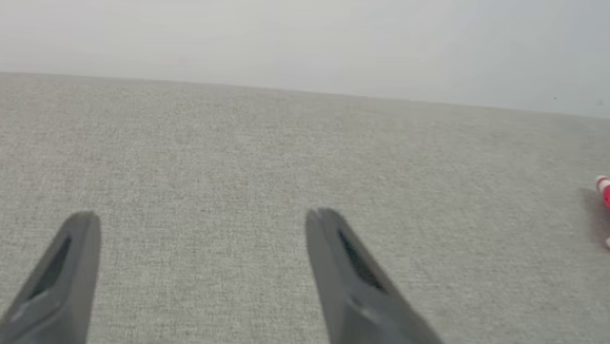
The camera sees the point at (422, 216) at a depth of 337 millimeters.
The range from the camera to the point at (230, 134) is 390 millimeters.
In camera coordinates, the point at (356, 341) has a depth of 84 millimeters.
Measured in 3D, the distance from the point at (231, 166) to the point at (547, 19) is 517 millimeters.
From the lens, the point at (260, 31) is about 616 millimeters away.
